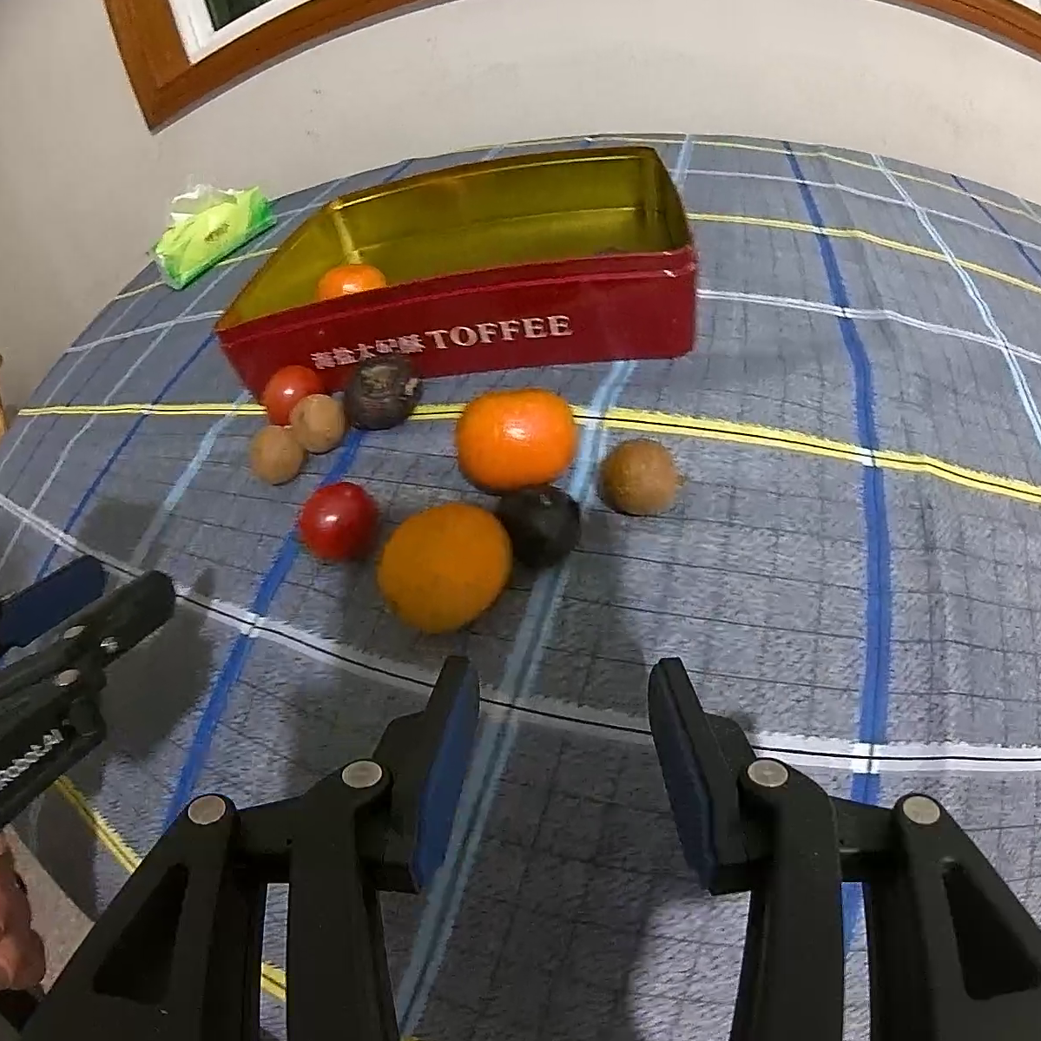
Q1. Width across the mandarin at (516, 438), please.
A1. Approximately 4.0 cm.

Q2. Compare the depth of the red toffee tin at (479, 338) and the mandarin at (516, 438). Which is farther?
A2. The red toffee tin.

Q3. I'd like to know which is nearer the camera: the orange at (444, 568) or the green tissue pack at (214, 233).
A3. The orange.

